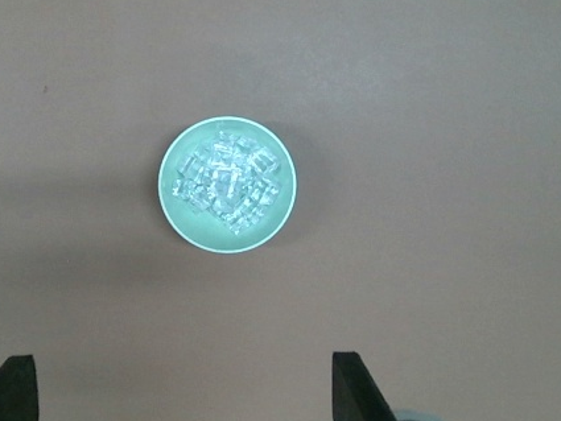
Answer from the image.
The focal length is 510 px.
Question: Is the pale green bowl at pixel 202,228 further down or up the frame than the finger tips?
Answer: Up.

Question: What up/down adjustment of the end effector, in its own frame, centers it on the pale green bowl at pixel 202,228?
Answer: 1.4in down.

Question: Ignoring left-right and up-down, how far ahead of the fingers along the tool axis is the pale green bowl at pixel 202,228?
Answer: 14.1in.

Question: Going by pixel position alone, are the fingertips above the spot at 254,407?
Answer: Yes.

